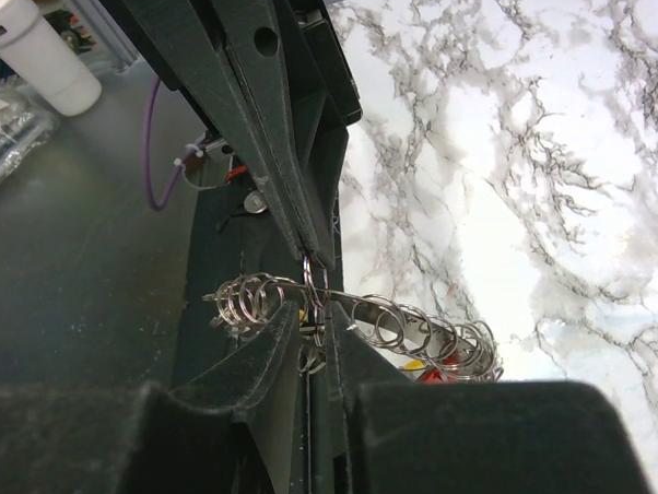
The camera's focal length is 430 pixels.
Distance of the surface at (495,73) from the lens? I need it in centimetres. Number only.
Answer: 46.3
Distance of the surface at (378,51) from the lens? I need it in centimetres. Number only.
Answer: 53.6
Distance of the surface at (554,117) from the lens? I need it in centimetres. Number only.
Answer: 41.2
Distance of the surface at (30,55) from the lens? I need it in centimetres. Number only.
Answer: 56.7
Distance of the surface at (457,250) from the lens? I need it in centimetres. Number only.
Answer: 37.1
